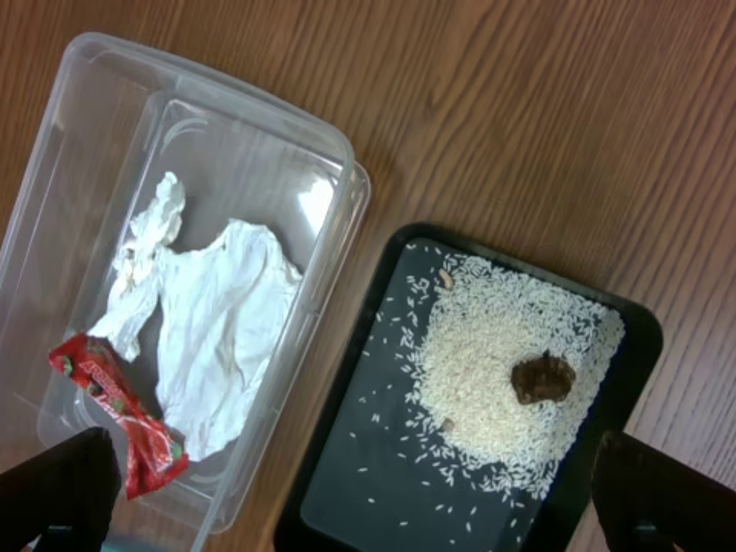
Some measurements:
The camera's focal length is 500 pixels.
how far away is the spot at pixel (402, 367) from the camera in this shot 38.3 centimetres.
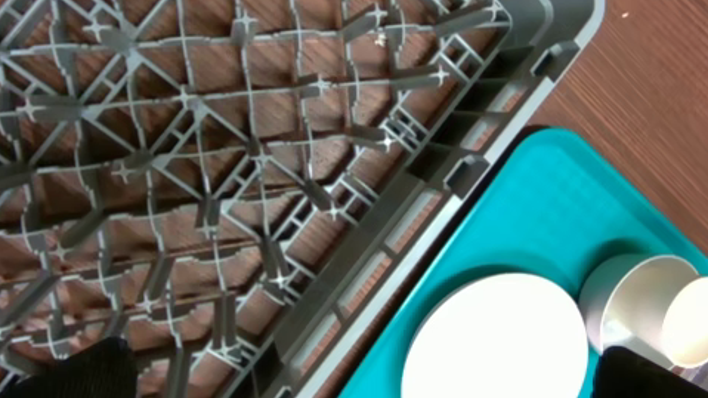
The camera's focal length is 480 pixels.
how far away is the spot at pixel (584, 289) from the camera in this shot 45.3 centimetres.
